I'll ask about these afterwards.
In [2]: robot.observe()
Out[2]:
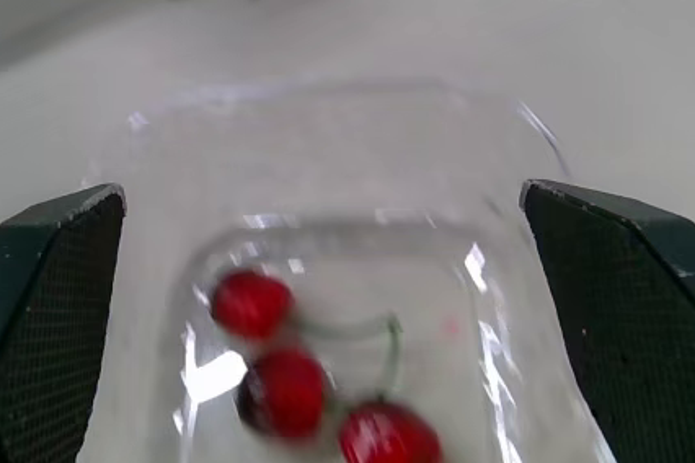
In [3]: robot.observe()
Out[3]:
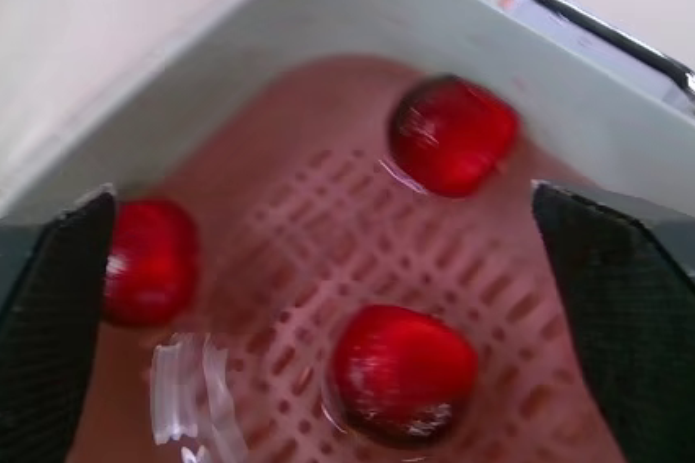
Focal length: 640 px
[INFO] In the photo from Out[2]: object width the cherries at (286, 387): 2.4cm
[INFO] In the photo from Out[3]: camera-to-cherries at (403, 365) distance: 13.4cm
